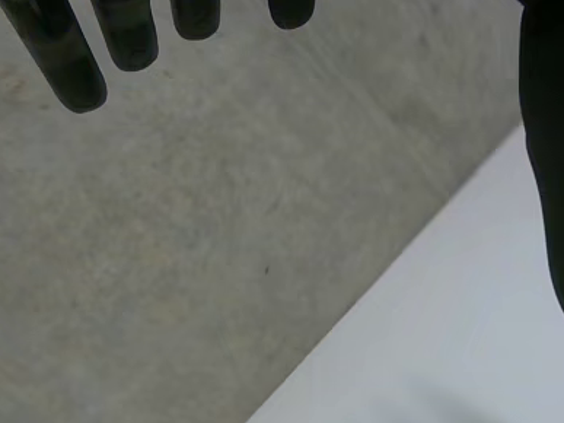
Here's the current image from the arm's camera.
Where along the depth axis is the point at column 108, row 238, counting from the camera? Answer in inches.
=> 23.3 inches
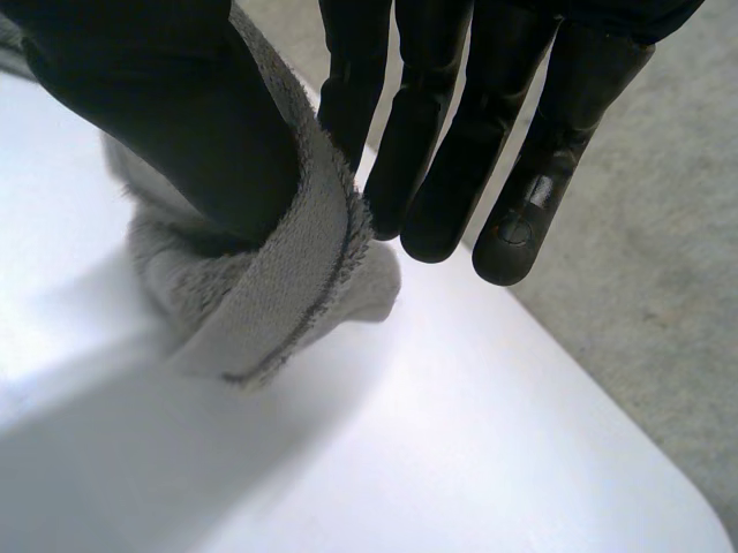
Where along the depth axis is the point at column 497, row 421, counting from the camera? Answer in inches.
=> 14.3 inches
